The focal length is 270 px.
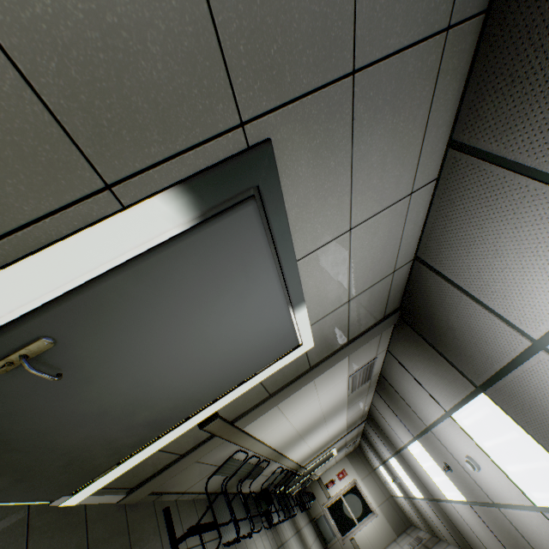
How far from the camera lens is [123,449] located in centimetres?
193

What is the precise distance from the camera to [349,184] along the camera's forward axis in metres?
1.42

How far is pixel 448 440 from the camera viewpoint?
368 centimetres

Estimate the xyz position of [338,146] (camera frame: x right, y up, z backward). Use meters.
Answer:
(0.29, 0.57, -1.23)

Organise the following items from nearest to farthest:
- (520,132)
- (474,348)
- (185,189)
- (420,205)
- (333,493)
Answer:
(185,189)
(520,132)
(420,205)
(474,348)
(333,493)

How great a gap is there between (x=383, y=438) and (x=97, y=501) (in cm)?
687

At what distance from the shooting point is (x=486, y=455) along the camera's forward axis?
9.90 feet

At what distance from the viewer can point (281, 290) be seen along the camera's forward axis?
1.68m

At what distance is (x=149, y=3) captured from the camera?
67cm

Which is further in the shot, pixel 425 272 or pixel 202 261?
pixel 425 272

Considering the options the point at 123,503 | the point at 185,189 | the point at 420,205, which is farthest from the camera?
the point at 123,503

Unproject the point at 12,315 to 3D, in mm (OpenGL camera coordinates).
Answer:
(-925, -144, -969)

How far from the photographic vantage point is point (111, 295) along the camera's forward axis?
3.63 feet

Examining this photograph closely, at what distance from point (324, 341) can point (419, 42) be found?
2.17m

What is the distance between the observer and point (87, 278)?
1022 mm

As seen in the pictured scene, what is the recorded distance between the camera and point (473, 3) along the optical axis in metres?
1.12

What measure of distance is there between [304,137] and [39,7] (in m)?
0.81

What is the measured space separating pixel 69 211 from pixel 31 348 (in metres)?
0.60

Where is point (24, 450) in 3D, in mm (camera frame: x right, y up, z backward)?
(-1296, -914, -1423)

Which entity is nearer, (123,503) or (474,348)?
(474,348)

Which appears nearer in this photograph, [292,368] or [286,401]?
[292,368]

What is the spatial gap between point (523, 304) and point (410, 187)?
1006mm

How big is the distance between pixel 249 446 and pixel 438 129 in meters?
3.64
